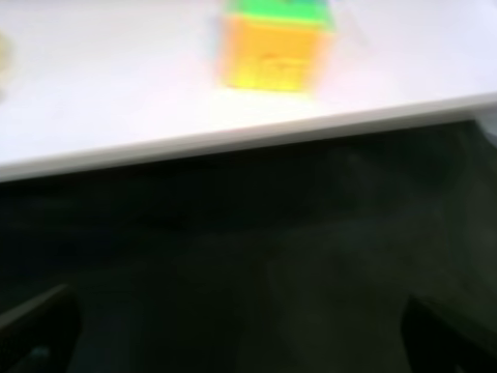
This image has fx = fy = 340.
**Question:** Q: fingertip offset to the small colour puzzle cube seen at (279, 29) in gripper frame? Give it in millimeters.
**Answer:** 17 to the right, 64 up, 124 forward

